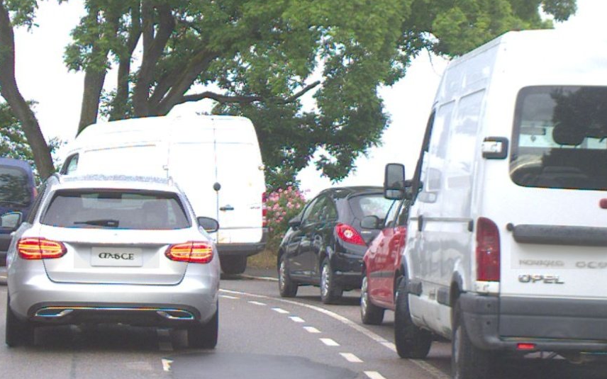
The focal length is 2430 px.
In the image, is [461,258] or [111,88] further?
[111,88]

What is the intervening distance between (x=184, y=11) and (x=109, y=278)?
30284mm

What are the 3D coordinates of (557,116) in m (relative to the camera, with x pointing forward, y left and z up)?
(15.60, -1.62, 0.46)

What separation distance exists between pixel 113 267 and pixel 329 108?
3395cm

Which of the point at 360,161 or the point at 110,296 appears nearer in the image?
the point at 110,296

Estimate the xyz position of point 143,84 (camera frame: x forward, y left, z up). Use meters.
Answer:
(54.83, 3.61, 2.35)

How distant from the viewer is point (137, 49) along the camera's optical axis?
45.5m

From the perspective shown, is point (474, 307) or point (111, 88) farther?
point (111, 88)

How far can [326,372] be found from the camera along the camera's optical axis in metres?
18.0

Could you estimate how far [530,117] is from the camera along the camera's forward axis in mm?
15666

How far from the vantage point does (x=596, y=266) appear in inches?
615

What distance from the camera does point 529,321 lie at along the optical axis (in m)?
15.6

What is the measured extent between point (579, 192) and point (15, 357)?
542 cm

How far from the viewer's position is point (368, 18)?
43159 mm

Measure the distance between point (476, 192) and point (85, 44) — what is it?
29.8m

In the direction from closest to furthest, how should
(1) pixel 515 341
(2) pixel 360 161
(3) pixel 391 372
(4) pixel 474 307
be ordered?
(1) pixel 515 341 → (4) pixel 474 307 → (3) pixel 391 372 → (2) pixel 360 161

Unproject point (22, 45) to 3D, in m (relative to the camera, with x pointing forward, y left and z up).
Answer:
(52.28, 6.07, 3.09)

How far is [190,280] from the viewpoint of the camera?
19150mm

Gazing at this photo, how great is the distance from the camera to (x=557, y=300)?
1559cm

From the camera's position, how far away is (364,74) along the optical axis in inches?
1733

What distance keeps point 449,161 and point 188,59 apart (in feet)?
116

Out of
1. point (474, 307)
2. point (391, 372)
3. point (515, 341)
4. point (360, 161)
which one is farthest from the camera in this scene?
point (360, 161)

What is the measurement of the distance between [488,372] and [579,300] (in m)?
0.94
